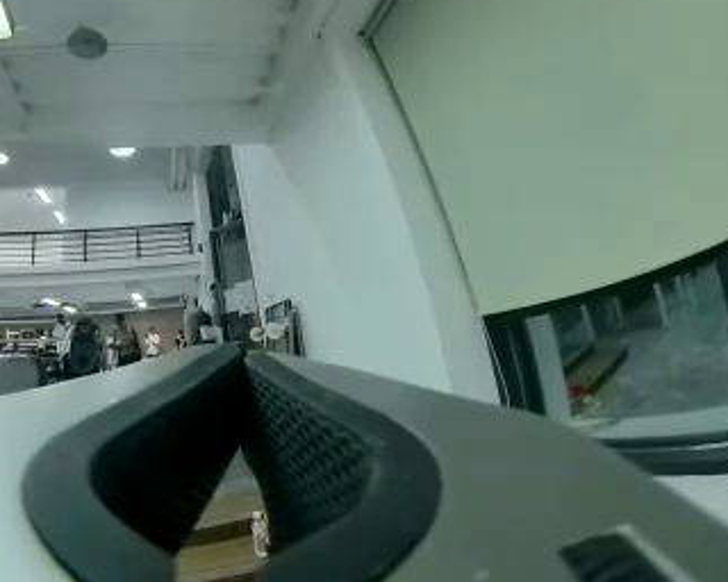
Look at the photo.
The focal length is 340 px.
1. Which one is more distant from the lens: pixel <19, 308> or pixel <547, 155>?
pixel <19, 308>
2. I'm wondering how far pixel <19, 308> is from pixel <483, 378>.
4.57 m
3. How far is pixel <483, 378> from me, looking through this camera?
1.40 m
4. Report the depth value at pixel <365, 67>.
1.41 m
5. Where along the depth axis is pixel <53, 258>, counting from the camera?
2.95 m
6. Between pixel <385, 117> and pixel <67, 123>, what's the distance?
1.99 m
